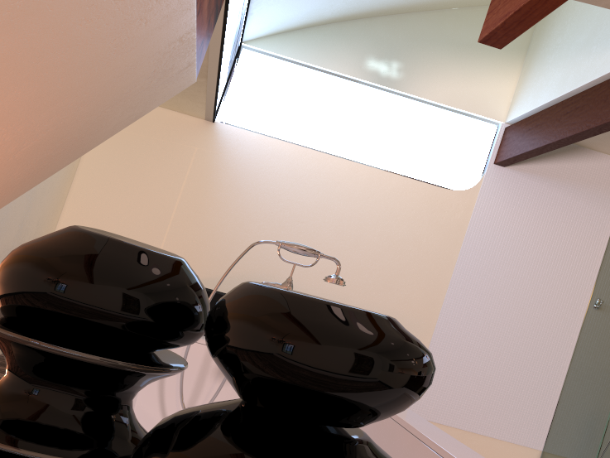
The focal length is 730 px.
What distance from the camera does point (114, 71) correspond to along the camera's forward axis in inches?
82.6

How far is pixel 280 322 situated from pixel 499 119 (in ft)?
18.1

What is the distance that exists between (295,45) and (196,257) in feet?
5.61

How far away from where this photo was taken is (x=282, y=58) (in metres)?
5.42

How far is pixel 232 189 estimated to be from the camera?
525 cm

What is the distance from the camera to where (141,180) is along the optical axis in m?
5.16

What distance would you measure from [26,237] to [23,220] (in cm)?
21

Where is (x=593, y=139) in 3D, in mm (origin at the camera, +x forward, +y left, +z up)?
(5430, -2074, 639)

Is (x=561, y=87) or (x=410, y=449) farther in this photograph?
(x=561, y=87)

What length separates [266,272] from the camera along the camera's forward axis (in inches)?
206

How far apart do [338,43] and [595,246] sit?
244 centimetres

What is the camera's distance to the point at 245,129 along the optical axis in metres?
5.32

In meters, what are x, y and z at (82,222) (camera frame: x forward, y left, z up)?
(5.07, 1.56, 0.05)

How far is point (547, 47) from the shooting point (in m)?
5.31

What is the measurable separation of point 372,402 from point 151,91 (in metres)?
2.35

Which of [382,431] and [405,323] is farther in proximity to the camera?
[405,323]

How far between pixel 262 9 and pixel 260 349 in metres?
4.71

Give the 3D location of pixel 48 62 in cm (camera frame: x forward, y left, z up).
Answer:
(173, 61, 39)

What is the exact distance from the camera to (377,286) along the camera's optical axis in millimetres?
5354

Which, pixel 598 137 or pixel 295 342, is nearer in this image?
pixel 295 342

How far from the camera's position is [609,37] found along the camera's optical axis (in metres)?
4.39

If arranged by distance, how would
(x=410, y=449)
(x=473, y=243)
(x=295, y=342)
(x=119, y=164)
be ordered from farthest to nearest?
(x=473, y=243) > (x=119, y=164) > (x=410, y=449) > (x=295, y=342)

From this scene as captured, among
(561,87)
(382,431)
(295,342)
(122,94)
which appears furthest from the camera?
(561,87)
